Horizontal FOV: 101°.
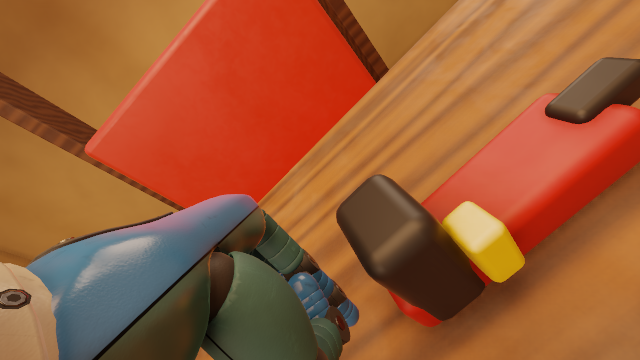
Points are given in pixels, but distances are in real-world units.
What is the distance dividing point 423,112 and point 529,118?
12.8 centimetres

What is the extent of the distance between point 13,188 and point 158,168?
1.602m

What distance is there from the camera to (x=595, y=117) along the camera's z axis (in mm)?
129

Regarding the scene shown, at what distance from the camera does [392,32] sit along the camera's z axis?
6.198 ft

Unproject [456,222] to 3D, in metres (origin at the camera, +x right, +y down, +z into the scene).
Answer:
(0.060, 0.019, 0.116)

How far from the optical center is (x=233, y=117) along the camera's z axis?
84.4 cm

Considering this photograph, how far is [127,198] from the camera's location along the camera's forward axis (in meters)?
1.880

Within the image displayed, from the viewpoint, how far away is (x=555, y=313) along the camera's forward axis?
127 millimetres

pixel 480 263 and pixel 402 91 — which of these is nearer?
pixel 480 263

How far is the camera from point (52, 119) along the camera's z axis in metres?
1.035

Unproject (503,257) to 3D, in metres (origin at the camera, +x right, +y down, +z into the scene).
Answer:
(0.078, 0.033, 0.113)

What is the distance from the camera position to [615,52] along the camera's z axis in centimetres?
17.9

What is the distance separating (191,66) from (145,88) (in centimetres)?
14.0

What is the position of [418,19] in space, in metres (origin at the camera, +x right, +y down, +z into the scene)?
(0.705, -1.149, 1.901)

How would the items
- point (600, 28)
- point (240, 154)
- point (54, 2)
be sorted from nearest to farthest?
point (600, 28) < point (240, 154) < point (54, 2)

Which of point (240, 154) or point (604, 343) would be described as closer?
point (604, 343)

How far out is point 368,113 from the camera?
344 millimetres

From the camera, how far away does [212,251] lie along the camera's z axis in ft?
0.265

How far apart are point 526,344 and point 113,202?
2329 mm

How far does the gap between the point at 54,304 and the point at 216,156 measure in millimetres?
896

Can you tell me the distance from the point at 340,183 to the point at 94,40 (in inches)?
72.92

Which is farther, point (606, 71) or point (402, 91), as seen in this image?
point (402, 91)

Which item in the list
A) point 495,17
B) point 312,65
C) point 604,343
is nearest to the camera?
point 604,343
